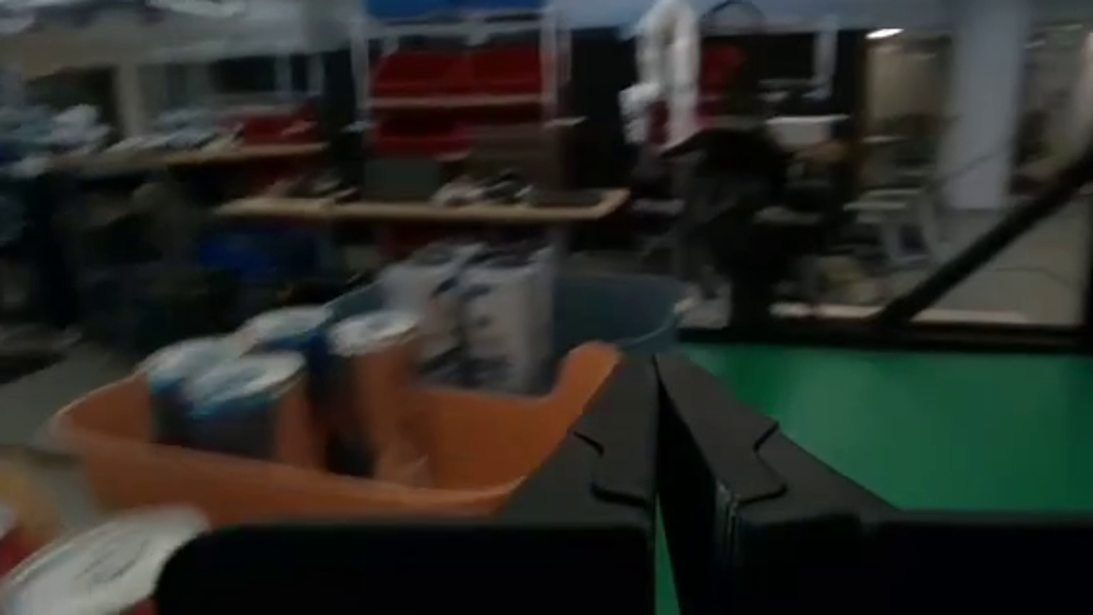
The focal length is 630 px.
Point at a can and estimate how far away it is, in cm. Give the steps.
Location: (193, 355)
Edge pixels: (152, 421), (204, 338)
Apparent size = sqrt((204 - 152)^2 + (421 - 338)^2) = 98 px
Physical size: about 5.4 cm
Distance from the camera = focal length * physical size / apparent size = 630 * 5.4 / 98 = 34.7 cm
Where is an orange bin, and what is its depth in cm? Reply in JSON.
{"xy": [490, 434], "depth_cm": 42.6}
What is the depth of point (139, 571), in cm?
18.8
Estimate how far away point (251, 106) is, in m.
4.34
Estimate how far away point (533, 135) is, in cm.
363.8
